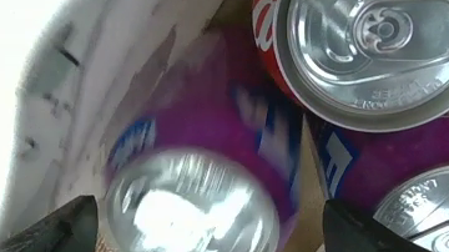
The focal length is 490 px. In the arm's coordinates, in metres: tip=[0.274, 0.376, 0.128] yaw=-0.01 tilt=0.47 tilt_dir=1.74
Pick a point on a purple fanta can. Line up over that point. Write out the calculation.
Purple fanta can: pixel (203, 169)
Where the gripper would land: (212, 198)
Gap right in the picture ≈ 0.000 m
Gap up in the picture ≈ 0.018 m
Picture right, in the arm's axes = (cos(yaw), sin(yaw)) = (cos(-0.01), sin(-0.01)) = (1.000, -0.010)
Picture up, in the arm's axes = (-sin(yaw), cos(yaw)) = (0.010, 1.000)
Move = gap right · picture right + gap up · picture up = 0.000 · (1.000, -0.010) + 0.018 · (0.010, 1.000) = (0.000, 0.018) m
Goal = tip + move = (0.274, 0.376) + (0.000, 0.018) = (0.274, 0.394) m
Length of the move = √(0.000² + 0.018²) = 0.018 m
Lined up before moving (within 0.02 m)? 0.018 < 0.02, so yes
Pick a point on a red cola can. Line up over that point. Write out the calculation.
Red cola can: pixel (378, 3)
Where the gripper would land: (212, 198)
Gap right in the picture ≈ 0.040 m
Gap up in the picture ≈ 0.061 m
Picture right, in the arm's axes = (cos(yaw), sin(yaw)) = (cos(-0.01), sin(-0.01)) = (1.000, -0.010)
Picture up, in the arm's axes = (-sin(yaw), cos(yaw)) = (0.010, 1.000)
Move = gap right · picture right + gap up · picture up = 0.040 · (1.000, -0.010) + 0.061 · (0.010, 1.000) = (0.041, 0.061) m
Goal = tip + move = (0.274, 0.376) + (0.041, 0.061) = (0.315, 0.437) m
Length of the move = √(0.041² + 0.061²) = 0.073 m
Lined up before moving (within 0.02 m)? 0.073 ≥ 0.02, so no
